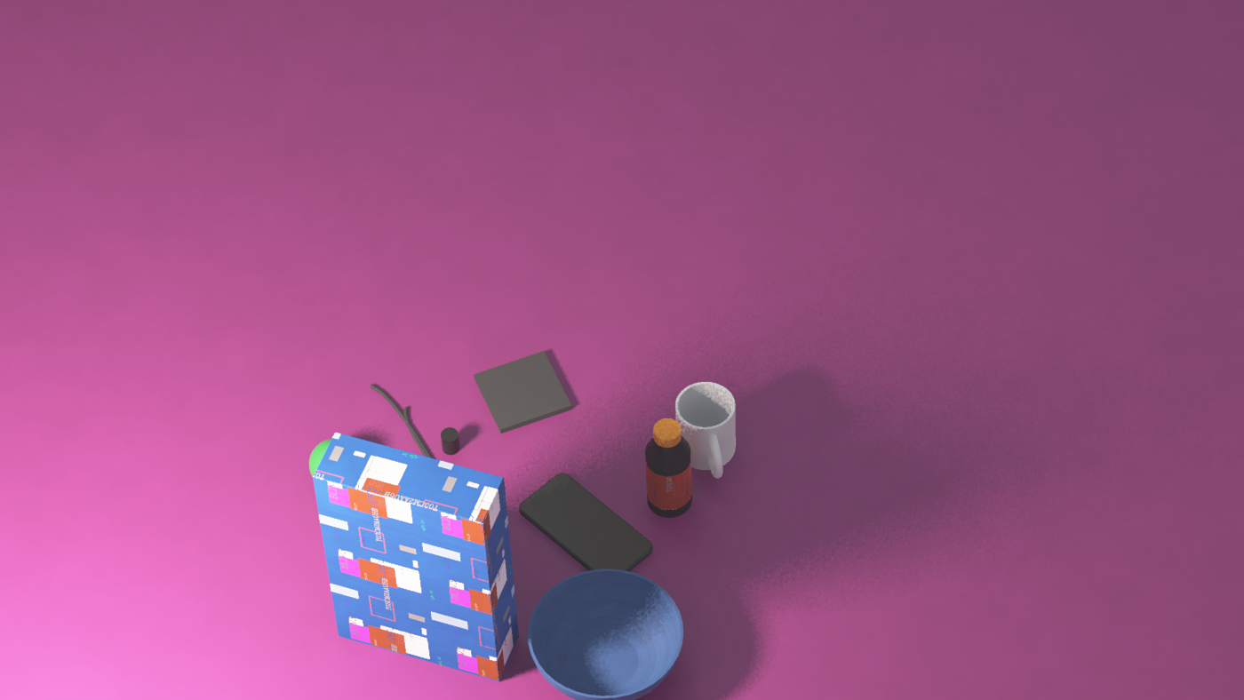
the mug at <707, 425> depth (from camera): 413 centimeters
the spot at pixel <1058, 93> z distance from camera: 443 centimeters
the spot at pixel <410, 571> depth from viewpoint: 382 centimeters
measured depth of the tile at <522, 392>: 416 centimeters
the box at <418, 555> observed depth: 379 centimeters
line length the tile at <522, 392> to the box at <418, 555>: 42 centimeters
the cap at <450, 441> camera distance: 410 centimeters
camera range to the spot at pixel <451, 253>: 431 centimeters
